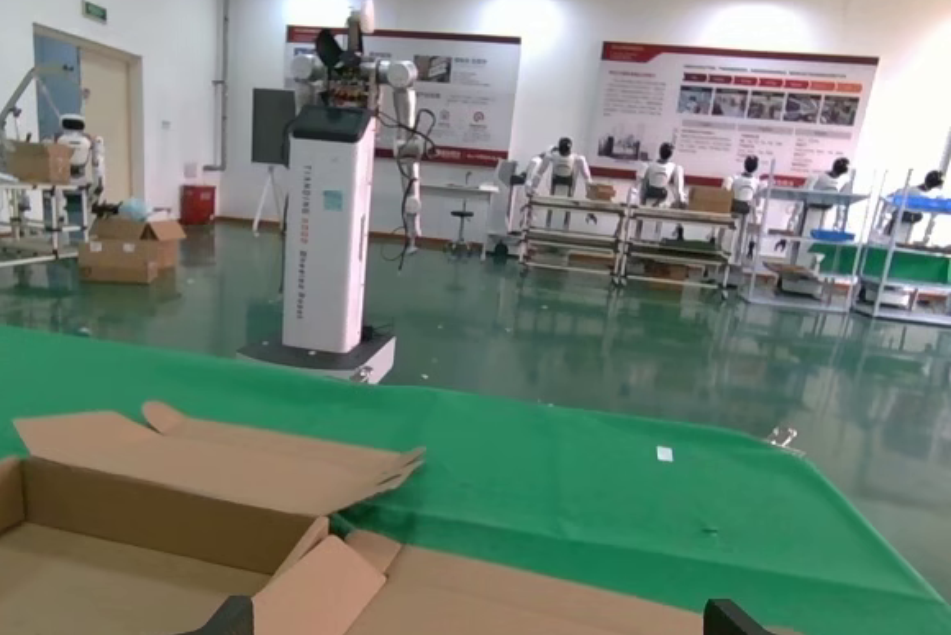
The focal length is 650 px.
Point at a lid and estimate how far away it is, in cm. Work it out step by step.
Position in the image: (282, 481)
Opposite edges: (20, 435), (385, 490)
Apparent size = sqrt((385 - 20)^2 + (490 - 435)^2) = 369 px
True size ≈ 30.0 cm
Distance from the camera = focal length * true size / apparent size = 650 * 30.0 / 369 = 52.8 cm
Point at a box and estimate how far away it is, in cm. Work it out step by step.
Position in the image: (128, 251)
Opposite edges: (81, 248), (177, 252)
Apparent size = sqrt((177 - 81)^2 + (252 - 248)^2) = 96 px
True size ≈ 72.0 cm
Distance from the camera = focal length * true size / apparent size = 650 * 72.0 / 96 = 487.5 cm
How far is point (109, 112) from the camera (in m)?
5.939
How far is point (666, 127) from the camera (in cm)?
630.0
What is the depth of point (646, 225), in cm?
605.6
